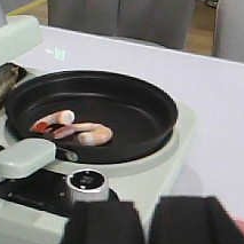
1. what is distance of the spot at column 120, row 215 to the camera
(A) 17.5 cm
(B) 10.8 cm
(B) 10.8 cm
2. Say the depth of the shrimp seen at column 70, row 128.
(A) 52.7 cm
(B) 32.7 cm
(C) 20.3 cm
(A) 52.7 cm
3. The spot at column 216, row 71 closer than 42 cm to the lens?
(A) Yes
(B) No
(B) No
4. what's the real distance the spot at column 62, row 95 to the spot at column 179, row 27
(A) 120.2 cm
(B) 62.7 cm
(A) 120.2 cm
5. The spot at column 213, row 89 — depth?
(A) 79.6 cm
(B) 136.0 cm
(C) 46.6 cm
(A) 79.6 cm
6. How much greater is the camera distance to the spot at column 162, row 140 than to the spot at column 93, row 233?
(A) 141.7 cm
(B) 75.8 cm
(C) 265.0 cm
(D) 40.5 cm
(D) 40.5 cm
7. What distance separates the spot at column 179, row 27 from the camera?
(A) 346.8 cm
(B) 174.4 cm
(B) 174.4 cm
